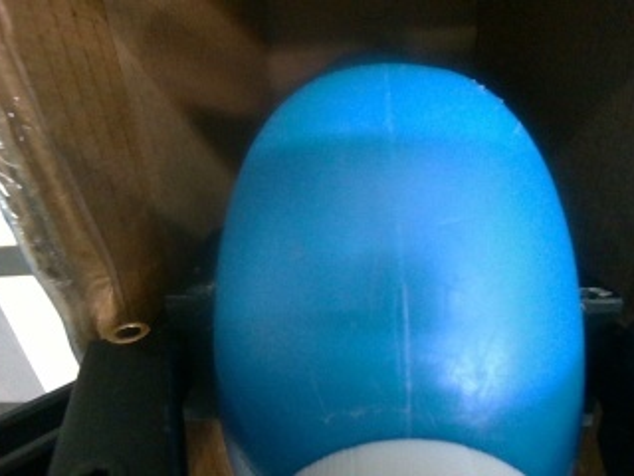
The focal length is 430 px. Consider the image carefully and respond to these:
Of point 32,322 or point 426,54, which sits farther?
point 32,322

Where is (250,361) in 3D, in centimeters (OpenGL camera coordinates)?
(-1.0, -1.9, -6.7)

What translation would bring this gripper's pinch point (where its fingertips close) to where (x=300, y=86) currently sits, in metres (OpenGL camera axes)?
(-0.020, 0.077, -0.083)

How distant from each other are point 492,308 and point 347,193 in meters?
0.028

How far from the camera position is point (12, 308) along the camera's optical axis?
0.951ft

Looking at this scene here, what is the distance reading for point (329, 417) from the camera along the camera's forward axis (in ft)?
0.202

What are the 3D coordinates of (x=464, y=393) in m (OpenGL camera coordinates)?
(0.021, -0.022, -0.060)

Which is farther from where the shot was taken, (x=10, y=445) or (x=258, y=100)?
(x=258, y=100)

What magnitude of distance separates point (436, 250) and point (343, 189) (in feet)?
0.056

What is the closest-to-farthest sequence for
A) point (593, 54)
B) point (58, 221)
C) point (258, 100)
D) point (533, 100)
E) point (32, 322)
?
point (58, 221) < point (593, 54) < point (533, 100) < point (258, 100) < point (32, 322)

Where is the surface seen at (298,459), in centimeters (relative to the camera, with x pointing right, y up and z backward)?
(-0.3, -3.2, -6.3)

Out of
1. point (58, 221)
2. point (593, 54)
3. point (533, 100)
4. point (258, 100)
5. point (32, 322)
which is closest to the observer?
point (58, 221)

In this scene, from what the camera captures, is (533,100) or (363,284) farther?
(533,100)

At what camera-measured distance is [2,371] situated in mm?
1183

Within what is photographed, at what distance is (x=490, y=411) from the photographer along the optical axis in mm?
60

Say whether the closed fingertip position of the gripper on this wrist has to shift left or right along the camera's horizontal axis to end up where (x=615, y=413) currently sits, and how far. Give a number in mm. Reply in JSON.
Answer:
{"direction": "right", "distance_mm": 39}

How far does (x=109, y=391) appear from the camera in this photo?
0.203 feet

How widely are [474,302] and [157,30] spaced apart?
0.075 metres

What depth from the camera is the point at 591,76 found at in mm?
97

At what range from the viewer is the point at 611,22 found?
89 mm

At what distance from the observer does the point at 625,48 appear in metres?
0.086

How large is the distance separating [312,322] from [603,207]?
0.251 ft

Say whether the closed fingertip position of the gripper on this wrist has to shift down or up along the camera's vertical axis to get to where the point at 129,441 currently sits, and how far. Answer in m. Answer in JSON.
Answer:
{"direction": "down", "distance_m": 0.018}

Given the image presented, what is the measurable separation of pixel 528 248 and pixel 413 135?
26mm

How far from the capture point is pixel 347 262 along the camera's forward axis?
2.56 inches

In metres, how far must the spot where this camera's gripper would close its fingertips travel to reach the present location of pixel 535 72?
0.077
